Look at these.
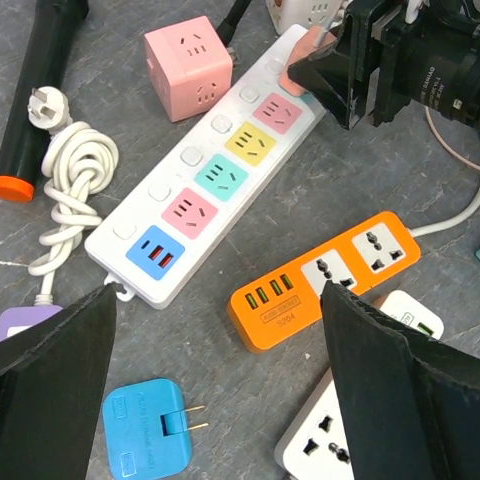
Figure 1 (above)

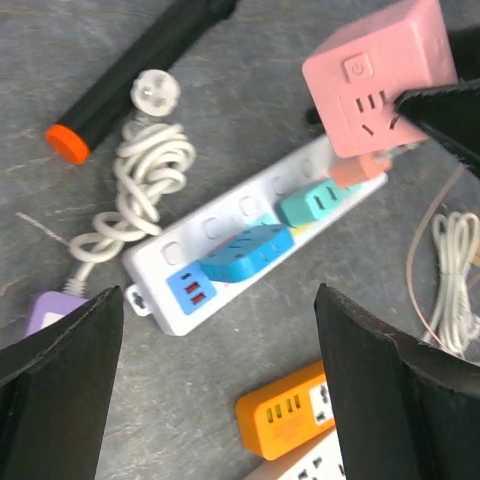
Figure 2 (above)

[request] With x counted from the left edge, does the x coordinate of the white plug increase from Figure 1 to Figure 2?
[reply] yes
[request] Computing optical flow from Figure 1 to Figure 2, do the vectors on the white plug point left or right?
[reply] right
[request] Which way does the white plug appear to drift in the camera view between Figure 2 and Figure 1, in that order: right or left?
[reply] left
